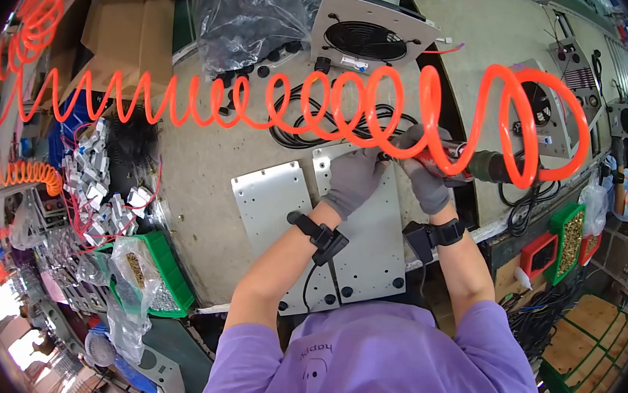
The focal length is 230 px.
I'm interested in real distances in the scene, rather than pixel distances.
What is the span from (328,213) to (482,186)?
15.27 inches

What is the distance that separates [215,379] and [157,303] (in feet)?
1.56

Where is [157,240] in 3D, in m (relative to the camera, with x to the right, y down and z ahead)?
(-0.389, 0.112, 0.474)

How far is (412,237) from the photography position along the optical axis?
322 mm

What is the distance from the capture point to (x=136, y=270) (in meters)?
0.48

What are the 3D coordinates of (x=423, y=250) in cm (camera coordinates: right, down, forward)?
(17.0, 8.5, 32.8)

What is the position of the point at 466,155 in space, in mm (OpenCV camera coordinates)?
(120, -31, 152)

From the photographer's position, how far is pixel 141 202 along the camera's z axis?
1.559ft

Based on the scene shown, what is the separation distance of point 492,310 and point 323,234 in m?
0.29

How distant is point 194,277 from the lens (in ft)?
1.77

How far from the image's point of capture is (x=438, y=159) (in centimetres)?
13.3

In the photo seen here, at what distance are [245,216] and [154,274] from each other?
0.31m

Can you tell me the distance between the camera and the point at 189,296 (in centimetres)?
53.3

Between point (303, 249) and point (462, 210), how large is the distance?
0.69 meters

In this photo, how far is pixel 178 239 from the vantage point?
52.6 centimetres

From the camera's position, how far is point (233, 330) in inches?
9.64

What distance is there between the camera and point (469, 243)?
0.29 meters

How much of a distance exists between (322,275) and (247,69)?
1.506ft
